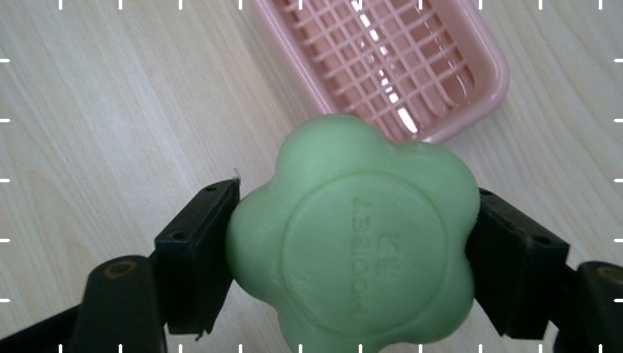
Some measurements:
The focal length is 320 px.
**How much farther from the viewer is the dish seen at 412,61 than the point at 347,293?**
It's 9.0 centimetres farther away.

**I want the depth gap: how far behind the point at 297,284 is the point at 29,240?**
My estimate is 10.4 centimetres.

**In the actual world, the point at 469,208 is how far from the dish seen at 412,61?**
They're about 10.8 centimetres apart.

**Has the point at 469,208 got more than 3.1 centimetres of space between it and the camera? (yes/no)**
Yes.

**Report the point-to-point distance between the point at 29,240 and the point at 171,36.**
Estimated: 13.6 centimetres.

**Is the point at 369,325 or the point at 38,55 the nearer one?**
The point at 369,325 is the nearer one.

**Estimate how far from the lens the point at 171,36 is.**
I'd say 17.6 centimetres.

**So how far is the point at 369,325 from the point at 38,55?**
About 21.9 centimetres, straight-line.

